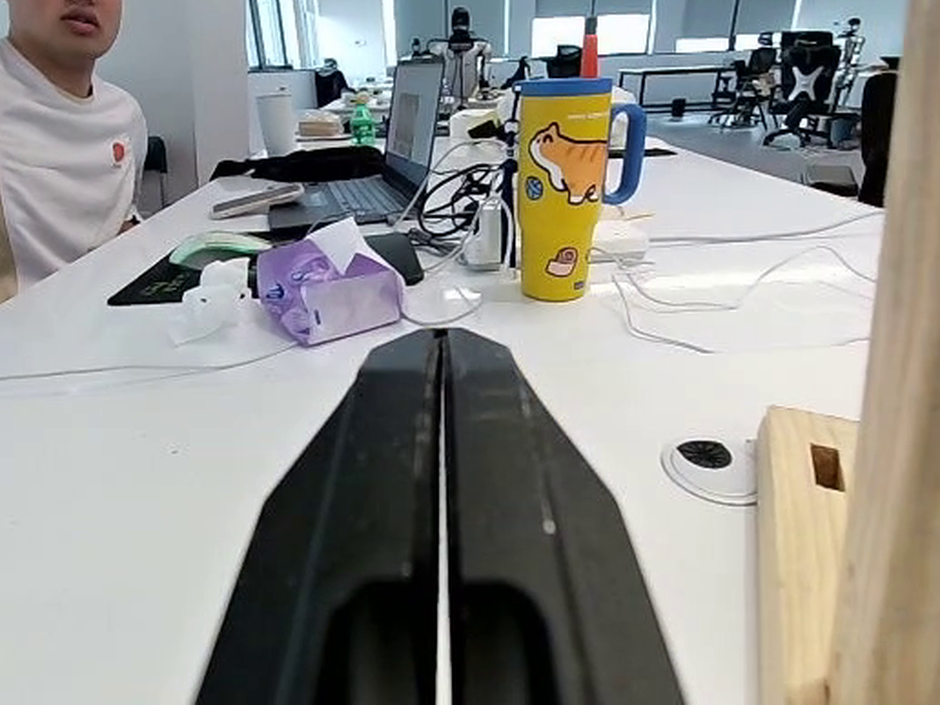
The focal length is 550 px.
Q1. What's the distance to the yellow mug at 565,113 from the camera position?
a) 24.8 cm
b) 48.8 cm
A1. b) 48.8 cm

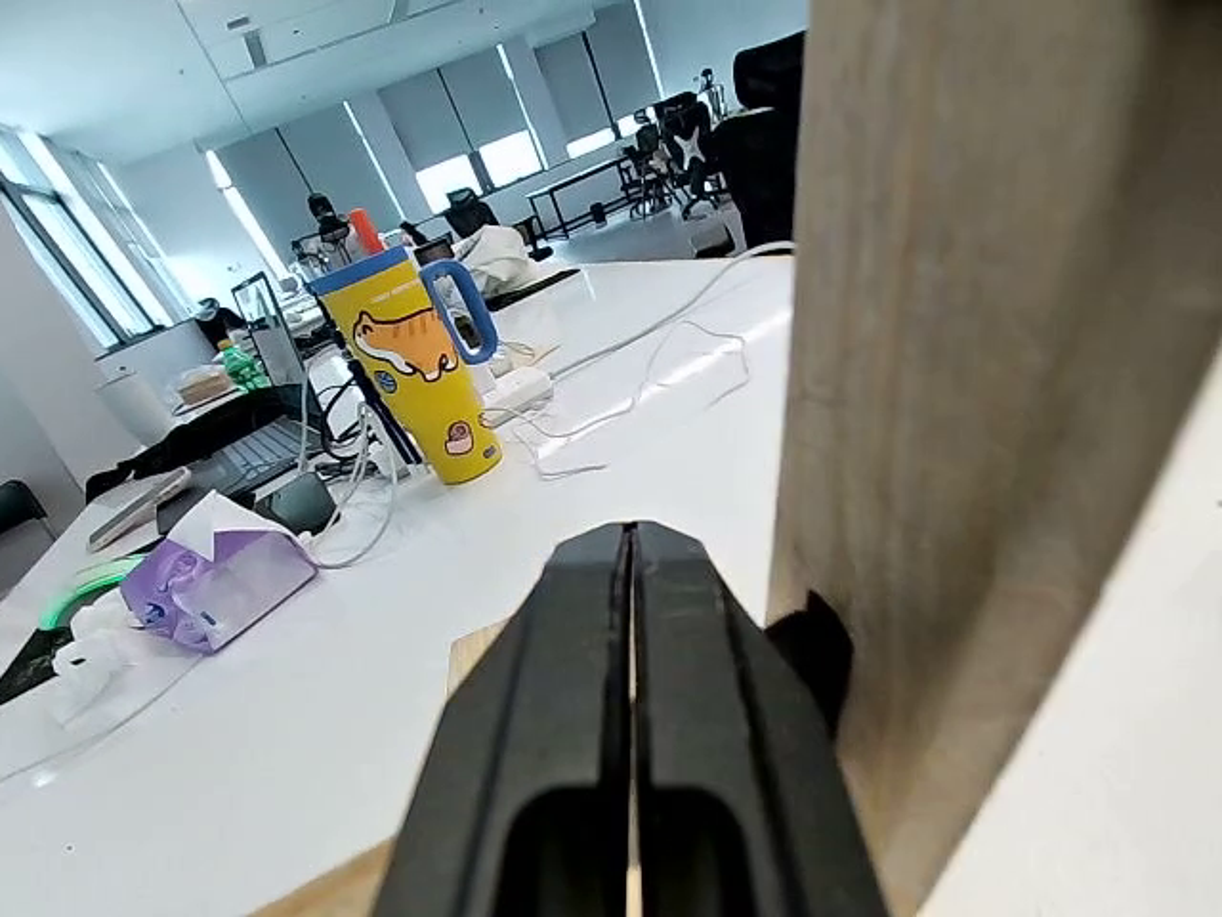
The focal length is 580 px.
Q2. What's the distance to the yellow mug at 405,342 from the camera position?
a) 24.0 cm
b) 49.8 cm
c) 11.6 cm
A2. b) 49.8 cm

